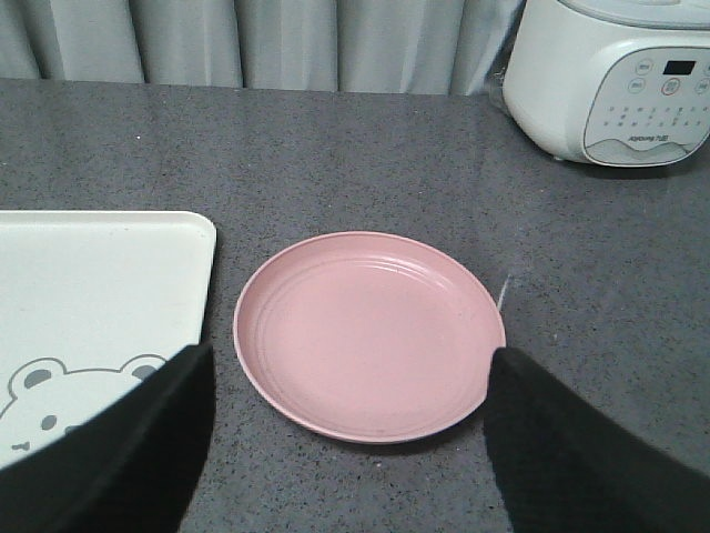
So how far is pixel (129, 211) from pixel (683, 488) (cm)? roughly 50.1 cm
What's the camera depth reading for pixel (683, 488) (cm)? roughly 7.0 cm
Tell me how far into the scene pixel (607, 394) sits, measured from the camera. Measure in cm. roughly 40.5 cm
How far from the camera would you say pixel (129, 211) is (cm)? roughly 50.2 cm
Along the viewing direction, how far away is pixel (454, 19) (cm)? roughly 70.8 cm
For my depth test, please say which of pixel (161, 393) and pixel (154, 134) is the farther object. pixel (154, 134)
